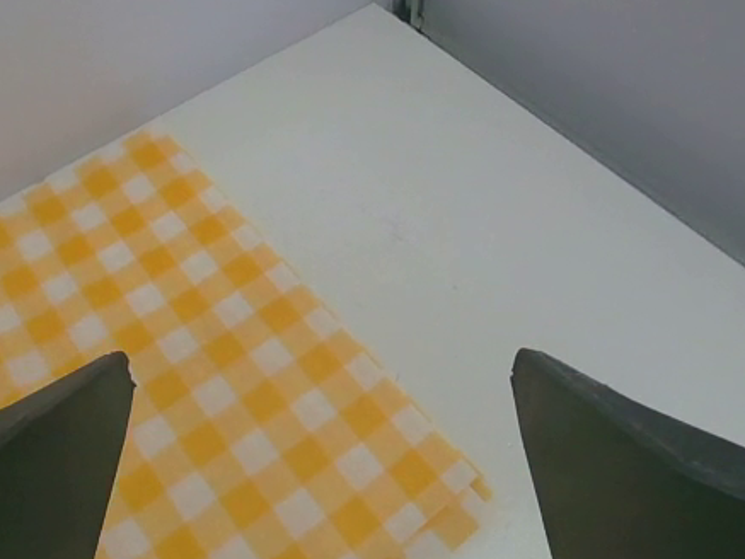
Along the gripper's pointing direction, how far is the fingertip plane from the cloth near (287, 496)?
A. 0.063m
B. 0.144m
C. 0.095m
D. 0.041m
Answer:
C. 0.095m
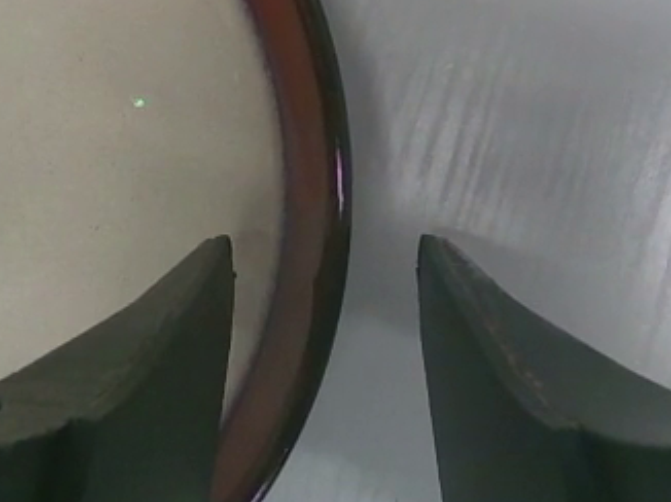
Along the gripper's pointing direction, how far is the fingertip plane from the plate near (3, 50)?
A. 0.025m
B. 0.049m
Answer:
B. 0.049m
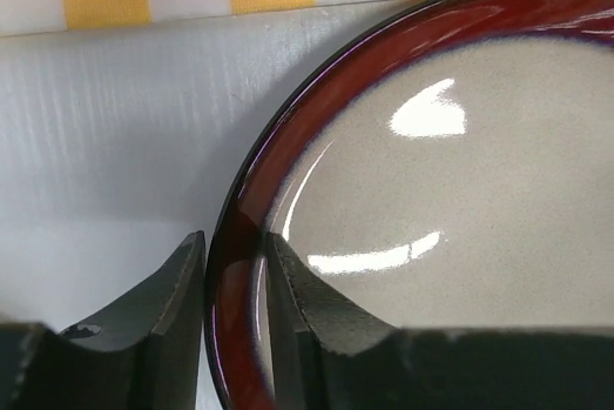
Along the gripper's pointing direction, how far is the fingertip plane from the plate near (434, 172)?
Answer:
0.020m.
